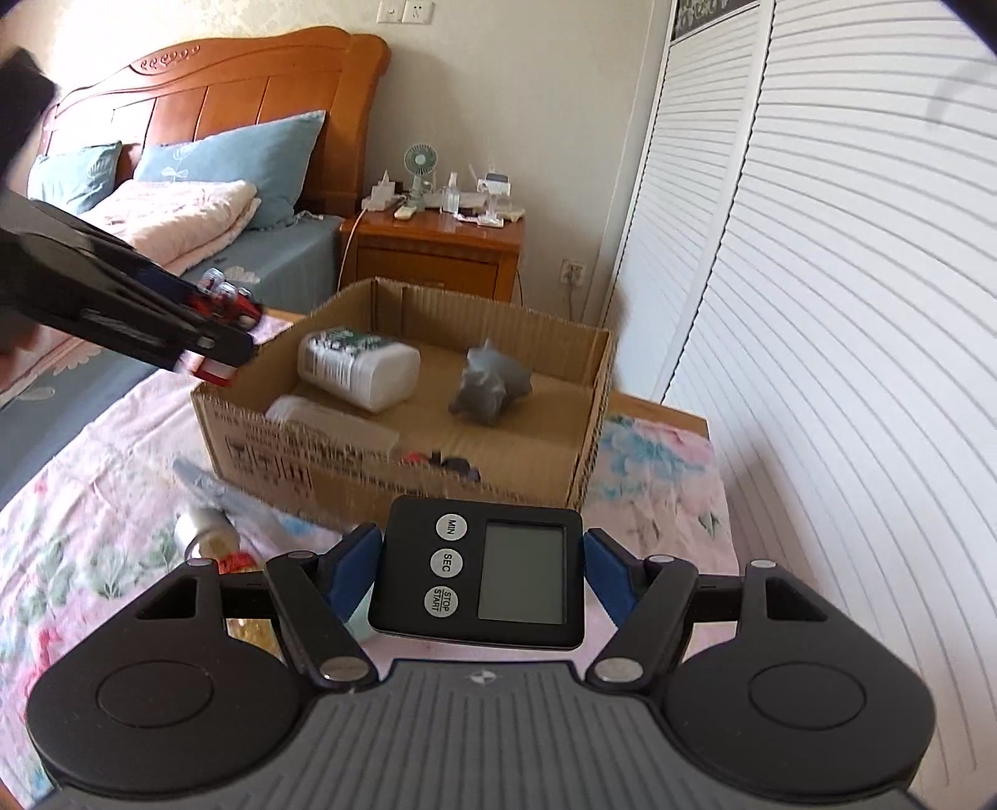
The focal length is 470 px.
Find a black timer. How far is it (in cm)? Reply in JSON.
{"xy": [465, 572], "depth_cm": 11.9}
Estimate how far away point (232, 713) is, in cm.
4.4
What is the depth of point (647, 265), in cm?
109.4
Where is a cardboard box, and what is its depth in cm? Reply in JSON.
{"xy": [538, 457], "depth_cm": 34.3}
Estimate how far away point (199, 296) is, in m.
0.214
